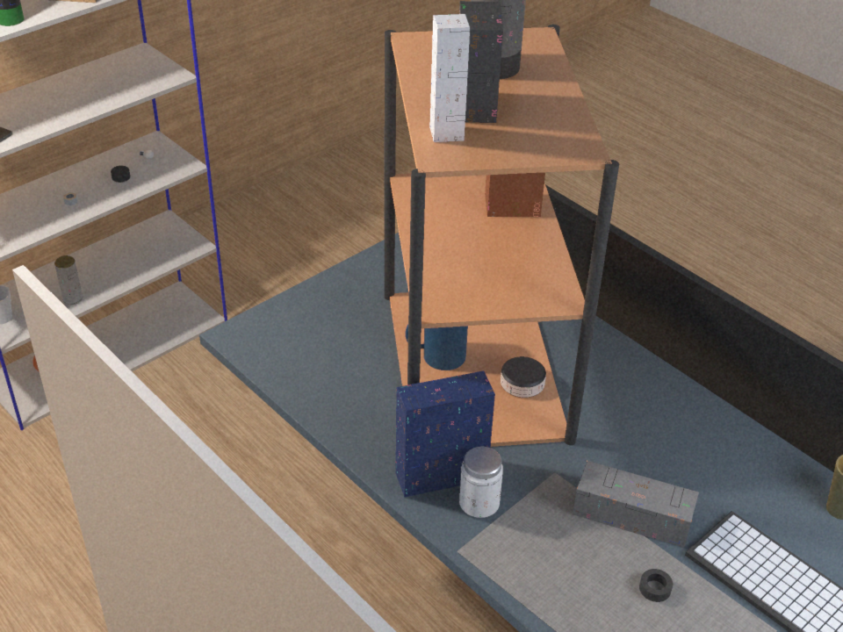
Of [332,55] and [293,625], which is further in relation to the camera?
[332,55]

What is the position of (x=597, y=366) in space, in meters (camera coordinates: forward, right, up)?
(2.304, 0.347, -0.099)

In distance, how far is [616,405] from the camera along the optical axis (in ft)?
7.29

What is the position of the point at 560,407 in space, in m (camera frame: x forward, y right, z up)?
(2.201, 0.262, -0.173)

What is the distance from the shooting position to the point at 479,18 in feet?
5.76

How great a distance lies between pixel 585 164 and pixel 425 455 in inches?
22.42

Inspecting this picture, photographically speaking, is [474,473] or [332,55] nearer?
[474,473]

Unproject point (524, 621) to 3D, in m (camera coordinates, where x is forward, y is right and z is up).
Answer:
(1.852, 0.163, -0.484)

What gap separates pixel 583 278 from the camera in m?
2.50

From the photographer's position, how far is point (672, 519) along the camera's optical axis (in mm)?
1935

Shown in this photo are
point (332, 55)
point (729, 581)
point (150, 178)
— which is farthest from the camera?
point (332, 55)

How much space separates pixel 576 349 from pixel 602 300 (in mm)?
187

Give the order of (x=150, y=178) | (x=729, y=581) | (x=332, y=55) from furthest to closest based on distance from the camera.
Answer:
(x=332, y=55)
(x=150, y=178)
(x=729, y=581)

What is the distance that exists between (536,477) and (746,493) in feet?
1.21

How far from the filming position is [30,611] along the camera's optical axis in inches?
109.46

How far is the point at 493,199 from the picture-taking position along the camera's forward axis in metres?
2.13

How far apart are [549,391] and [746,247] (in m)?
1.93

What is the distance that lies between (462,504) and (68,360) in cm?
70.6

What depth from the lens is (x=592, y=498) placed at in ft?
6.47

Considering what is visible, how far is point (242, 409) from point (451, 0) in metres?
1.89

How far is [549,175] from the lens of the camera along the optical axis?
423.0 centimetres

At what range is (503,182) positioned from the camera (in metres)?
2.10

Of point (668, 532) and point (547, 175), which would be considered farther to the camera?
point (547, 175)
